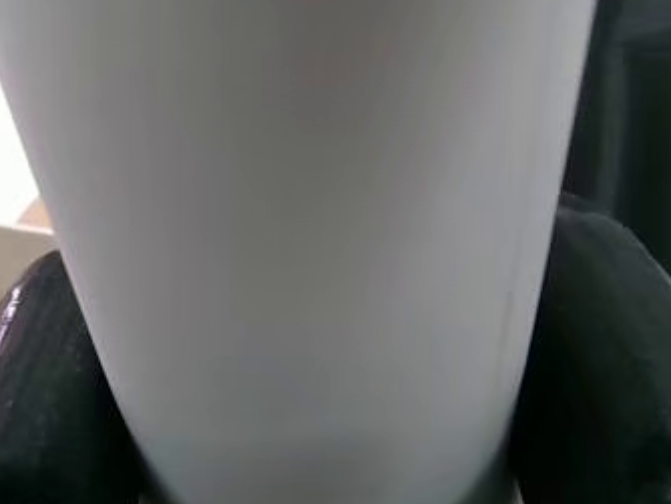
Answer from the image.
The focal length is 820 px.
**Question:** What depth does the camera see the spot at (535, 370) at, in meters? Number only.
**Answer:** 0.070

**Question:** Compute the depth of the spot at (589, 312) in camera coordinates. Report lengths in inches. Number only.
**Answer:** 2.6

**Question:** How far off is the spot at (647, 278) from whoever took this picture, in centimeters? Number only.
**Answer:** 6.8

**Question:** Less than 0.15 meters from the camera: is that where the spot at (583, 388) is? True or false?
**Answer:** True

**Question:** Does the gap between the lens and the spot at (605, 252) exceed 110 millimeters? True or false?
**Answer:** False

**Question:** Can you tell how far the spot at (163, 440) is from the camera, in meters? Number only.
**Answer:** 0.061

